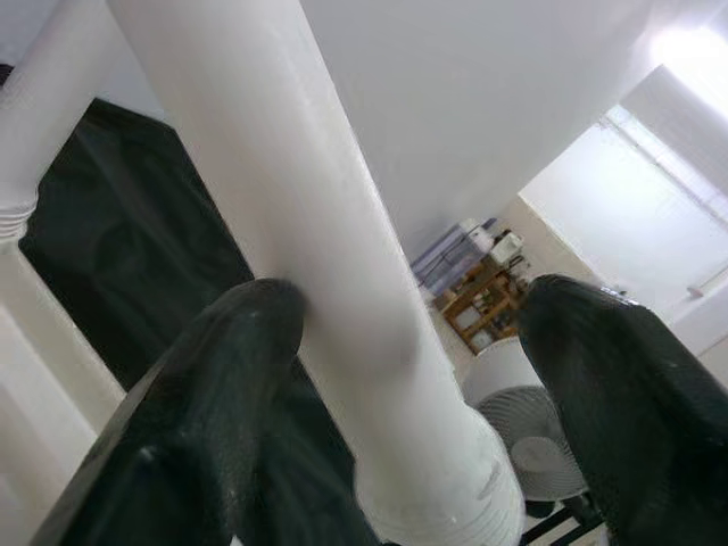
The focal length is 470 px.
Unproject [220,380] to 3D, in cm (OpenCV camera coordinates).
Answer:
(-2.0, 1.5, 6.3)

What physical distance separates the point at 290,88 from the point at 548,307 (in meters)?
0.063

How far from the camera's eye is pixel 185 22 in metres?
0.083

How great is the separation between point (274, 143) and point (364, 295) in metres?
0.034

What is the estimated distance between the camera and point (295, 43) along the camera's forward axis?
3.39 inches

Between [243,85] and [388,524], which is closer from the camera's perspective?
[243,85]

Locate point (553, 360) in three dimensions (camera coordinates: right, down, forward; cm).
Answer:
(3.4, 1.7, 8.5)

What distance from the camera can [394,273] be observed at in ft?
0.335

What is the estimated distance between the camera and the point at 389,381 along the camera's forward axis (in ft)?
0.334

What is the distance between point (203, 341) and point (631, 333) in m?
0.063

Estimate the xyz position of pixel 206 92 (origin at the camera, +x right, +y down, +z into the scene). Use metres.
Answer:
(-0.029, -0.031, 0.084)

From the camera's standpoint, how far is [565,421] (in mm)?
82

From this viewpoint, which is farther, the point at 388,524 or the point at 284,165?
the point at 388,524

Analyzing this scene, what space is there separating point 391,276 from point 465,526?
0.069 m

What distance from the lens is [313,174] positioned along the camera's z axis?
0.293 ft

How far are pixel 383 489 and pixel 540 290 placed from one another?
0.207ft

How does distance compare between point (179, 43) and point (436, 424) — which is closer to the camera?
point (179, 43)

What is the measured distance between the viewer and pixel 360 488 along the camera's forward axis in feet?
0.397

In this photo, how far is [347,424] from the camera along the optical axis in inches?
4.48

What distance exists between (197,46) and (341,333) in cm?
6.0

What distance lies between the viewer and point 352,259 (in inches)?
3.73
